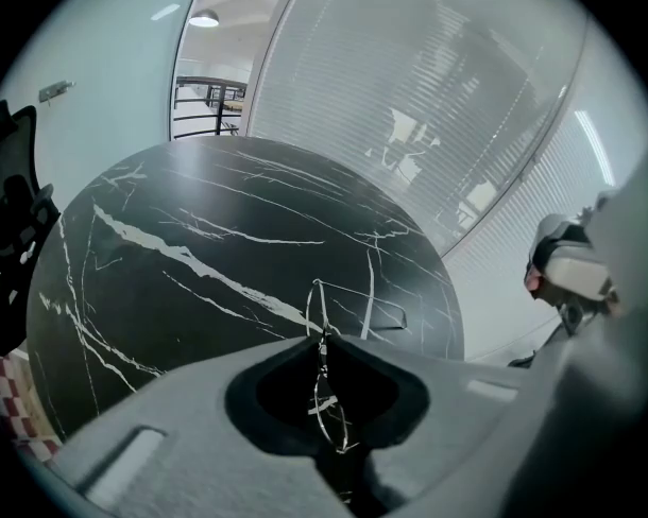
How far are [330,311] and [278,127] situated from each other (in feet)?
2.527

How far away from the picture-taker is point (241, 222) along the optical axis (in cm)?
19.7

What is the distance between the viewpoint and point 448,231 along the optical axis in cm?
58.9

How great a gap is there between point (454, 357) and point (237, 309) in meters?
0.304

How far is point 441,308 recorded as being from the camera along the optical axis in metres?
0.247

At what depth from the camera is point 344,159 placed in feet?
1.893

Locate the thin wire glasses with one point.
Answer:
(321, 309)

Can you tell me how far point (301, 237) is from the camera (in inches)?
8.74

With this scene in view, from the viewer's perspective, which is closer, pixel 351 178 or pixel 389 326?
pixel 389 326

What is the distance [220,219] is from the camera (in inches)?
7.32

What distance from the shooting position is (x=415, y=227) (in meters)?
0.442

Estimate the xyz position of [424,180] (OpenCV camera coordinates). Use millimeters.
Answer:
(381, -297, 519)

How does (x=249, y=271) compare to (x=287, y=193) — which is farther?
(x=287, y=193)

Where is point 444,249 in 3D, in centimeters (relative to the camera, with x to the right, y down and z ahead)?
(55.3, -4.2, 63.9)

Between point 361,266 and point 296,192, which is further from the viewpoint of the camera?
point 296,192

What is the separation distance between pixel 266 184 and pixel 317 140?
1.470ft

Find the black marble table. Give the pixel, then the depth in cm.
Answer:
[194, 225], 16.4 cm

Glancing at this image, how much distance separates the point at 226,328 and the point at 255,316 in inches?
1.06

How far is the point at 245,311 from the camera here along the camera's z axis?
5.23 inches
